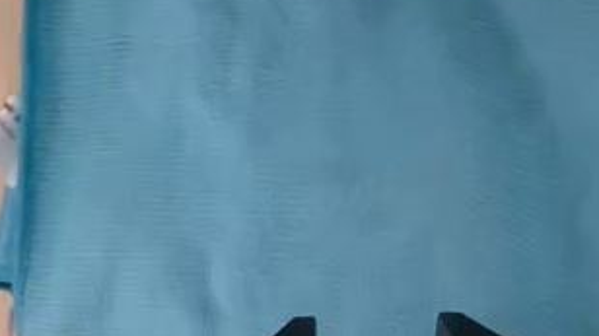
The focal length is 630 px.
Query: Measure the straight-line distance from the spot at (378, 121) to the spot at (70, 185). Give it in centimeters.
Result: 10.6
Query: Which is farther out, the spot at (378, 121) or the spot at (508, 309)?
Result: spot at (378, 121)
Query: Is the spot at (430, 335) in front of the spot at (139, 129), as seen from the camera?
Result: Yes.
